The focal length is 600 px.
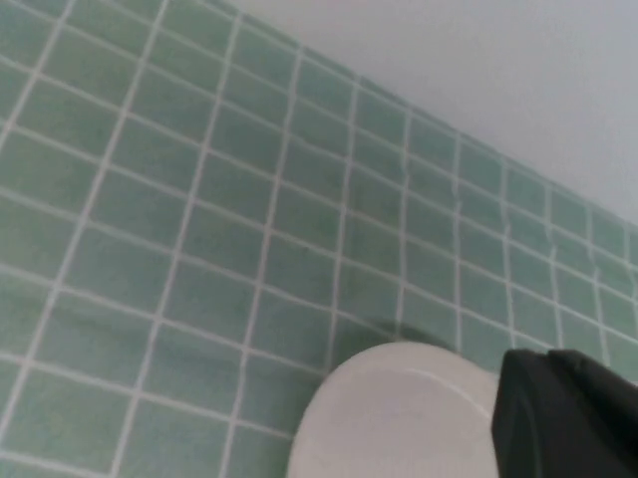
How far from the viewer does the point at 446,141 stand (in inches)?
20.87

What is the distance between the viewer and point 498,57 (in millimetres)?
490

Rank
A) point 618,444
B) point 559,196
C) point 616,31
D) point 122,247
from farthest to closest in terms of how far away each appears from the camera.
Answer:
point 559,196 → point 616,31 → point 122,247 → point 618,444

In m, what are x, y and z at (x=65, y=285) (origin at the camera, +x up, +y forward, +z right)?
(-0.022, 0.328, -0.137)

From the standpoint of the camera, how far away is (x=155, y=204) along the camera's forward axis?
1.235ft

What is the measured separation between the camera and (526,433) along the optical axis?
95 millimetres

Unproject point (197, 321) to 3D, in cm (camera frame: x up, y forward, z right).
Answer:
(-4.5, 35.3, -7.2)

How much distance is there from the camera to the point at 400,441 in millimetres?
367

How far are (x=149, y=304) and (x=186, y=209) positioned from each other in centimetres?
7.0

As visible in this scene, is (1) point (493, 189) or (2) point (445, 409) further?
(1) point (493, 189)

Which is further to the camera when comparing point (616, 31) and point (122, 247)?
point (616, 31)

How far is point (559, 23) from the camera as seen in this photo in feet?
1.495

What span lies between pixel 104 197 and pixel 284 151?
13.6 cm

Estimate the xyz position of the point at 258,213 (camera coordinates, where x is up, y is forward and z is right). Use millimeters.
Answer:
(21, 409, -42)

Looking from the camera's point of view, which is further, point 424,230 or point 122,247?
point 424,230

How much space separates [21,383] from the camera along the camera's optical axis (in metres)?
0.295

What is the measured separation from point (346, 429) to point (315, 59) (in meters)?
0.304

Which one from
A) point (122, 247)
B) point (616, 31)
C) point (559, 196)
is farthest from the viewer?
point (559, 196)

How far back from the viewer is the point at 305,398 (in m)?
0.361

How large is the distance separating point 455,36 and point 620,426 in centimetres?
44.3

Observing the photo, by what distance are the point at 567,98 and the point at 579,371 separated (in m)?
0.459

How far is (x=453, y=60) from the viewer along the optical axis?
500 mm

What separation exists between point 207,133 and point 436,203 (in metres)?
0.189
